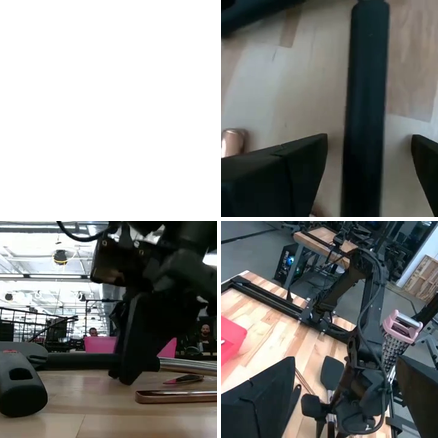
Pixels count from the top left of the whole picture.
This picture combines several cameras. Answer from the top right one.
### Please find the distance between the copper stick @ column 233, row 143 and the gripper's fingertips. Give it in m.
Roughly 0.074 metres.

